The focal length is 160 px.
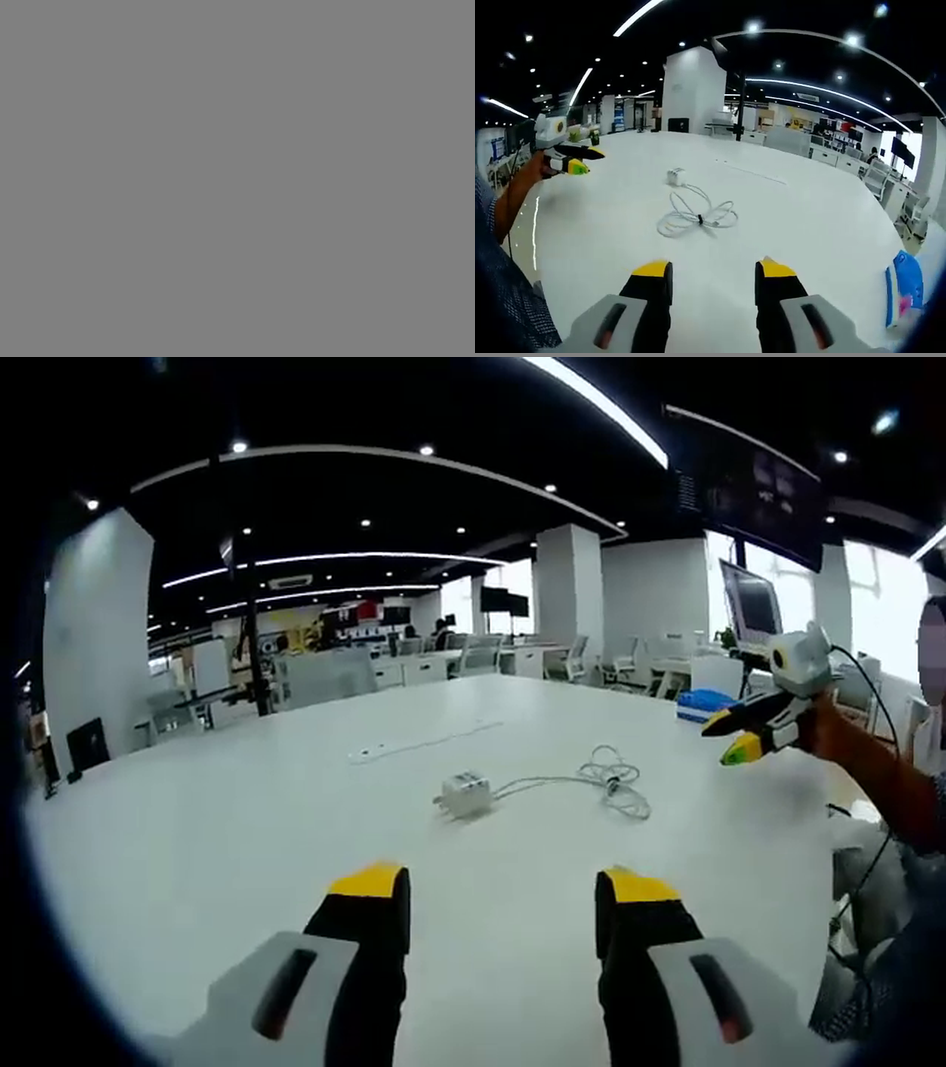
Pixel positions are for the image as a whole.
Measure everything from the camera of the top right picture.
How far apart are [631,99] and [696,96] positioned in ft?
14.956

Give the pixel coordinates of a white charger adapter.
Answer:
(675,176)

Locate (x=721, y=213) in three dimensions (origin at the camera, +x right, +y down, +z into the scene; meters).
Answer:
(0.016, 0.050, 0.281)

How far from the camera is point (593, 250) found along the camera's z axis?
0.516 feet

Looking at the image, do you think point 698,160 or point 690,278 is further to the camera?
point 698,160

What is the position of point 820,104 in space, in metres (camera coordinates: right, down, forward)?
(4.215, -3.171, 4.349)

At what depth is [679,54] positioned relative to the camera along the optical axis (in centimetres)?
235.9

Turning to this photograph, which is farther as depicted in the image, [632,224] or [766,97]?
[766,97]

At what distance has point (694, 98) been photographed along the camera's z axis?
8.472ft

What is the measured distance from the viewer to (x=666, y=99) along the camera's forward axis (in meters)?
2.887

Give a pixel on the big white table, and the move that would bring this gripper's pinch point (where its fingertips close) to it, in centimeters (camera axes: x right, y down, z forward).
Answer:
(821, 220), offset (22.0, 1.9, 13.8)

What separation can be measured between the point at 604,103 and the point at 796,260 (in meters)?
7.207

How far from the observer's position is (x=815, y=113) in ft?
14.965

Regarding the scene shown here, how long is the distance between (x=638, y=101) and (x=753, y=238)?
694.2 centimetres

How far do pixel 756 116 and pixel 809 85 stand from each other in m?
3.381

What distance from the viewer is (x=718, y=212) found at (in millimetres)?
282

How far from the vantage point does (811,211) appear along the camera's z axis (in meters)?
0.301

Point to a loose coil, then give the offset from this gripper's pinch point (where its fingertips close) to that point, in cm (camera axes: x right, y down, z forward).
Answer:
[701,220], offset (-2.9, 0.0, 11.7)

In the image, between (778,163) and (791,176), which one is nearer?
(791,176)

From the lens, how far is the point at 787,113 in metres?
4.962
